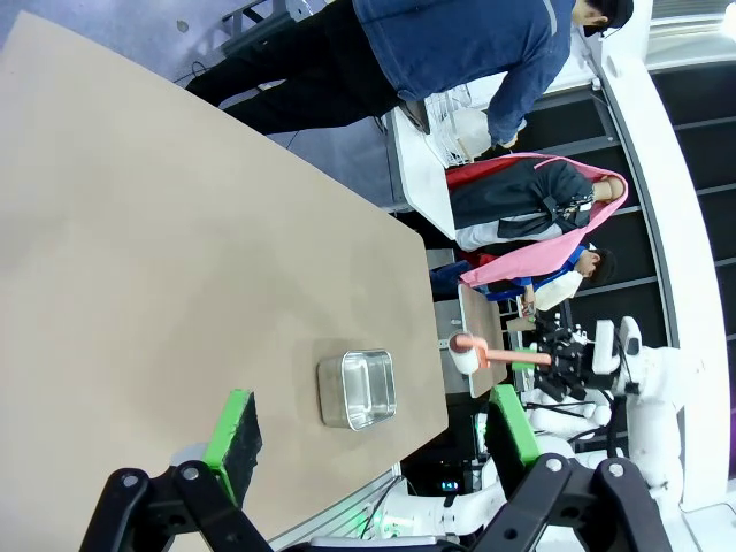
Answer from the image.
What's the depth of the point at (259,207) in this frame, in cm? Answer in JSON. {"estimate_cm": 59}
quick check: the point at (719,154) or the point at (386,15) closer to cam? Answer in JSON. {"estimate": "point at (386,15)"}
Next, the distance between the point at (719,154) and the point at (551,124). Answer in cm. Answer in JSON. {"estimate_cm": 218}
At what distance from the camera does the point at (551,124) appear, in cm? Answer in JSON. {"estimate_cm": 458}
